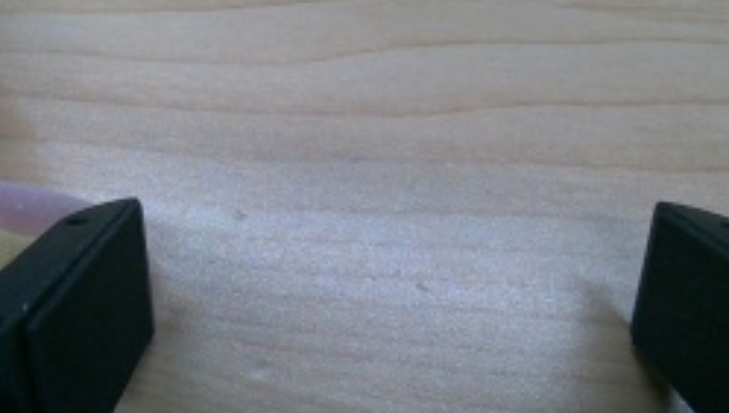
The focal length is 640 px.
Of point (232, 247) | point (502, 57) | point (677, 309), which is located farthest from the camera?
point (502, 57)

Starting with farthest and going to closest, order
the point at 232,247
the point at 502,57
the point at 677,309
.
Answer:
the point at 502,57
the point at 232,247
the point at 677,309

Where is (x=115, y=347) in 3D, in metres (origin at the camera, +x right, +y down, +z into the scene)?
(-0.030, 0.017, 0.076)

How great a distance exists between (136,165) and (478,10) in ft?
0.246

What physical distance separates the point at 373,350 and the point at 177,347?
30 mm

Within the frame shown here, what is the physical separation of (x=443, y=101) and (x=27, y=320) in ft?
0.275

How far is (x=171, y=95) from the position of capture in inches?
4.72

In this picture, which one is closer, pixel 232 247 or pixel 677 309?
pixel 677 309

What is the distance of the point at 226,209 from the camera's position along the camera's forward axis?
0.356 feet

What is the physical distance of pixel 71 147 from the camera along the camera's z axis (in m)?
0.113

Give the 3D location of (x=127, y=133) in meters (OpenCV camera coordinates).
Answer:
(-0.044, -0.013, 0.115)

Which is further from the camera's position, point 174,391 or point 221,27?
point 221,27

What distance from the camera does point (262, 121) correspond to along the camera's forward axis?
0.118 m

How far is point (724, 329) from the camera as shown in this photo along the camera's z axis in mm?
74

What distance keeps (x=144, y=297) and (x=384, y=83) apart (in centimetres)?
6.0

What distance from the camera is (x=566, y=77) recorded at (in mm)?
125

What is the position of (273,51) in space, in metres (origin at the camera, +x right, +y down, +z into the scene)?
(-0.018, -0.031, 0.126)

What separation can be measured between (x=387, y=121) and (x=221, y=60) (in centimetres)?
3.5

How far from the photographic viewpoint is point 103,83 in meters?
0.121

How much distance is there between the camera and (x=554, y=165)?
0.115m

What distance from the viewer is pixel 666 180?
115mm

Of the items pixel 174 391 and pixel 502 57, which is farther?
pixel 502 57

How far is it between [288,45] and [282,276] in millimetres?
49
